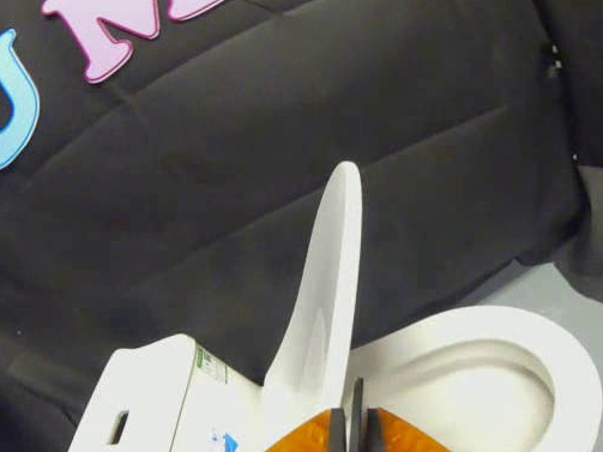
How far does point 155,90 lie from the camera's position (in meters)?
0.67

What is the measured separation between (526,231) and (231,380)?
0.76 metres

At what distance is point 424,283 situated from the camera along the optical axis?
857 millimetres

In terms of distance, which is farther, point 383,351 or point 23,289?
point 23,289

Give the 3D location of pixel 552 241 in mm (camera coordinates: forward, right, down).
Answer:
(896, 664, 36)

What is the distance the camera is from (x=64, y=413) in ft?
3.06

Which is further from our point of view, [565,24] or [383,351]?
[565,24]

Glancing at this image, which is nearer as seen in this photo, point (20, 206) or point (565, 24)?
point (565, 24)

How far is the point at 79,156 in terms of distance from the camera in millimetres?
718

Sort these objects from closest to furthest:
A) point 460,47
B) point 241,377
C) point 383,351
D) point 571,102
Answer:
point 383,351
point 241,377
point 460,47
point 571,102

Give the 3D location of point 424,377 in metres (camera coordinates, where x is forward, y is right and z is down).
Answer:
(0.465, 0.160, 0.228)

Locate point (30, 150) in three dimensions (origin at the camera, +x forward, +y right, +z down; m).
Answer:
(0.706, -0.605, -0.203)

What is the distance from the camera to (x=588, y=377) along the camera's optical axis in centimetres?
29.6

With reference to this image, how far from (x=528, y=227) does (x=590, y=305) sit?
1.112 feet

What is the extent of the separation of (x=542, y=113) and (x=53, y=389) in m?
1.53

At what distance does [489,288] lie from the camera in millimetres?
1099

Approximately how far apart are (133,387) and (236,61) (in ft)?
2.06

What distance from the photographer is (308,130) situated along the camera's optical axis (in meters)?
0.70

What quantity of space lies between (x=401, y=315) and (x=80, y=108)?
89.4 centimetres

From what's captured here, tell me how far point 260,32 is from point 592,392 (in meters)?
0.78

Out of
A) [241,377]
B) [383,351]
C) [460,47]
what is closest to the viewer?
[383,351]

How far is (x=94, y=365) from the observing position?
95.1cm

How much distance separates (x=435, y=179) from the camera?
29.43 inches
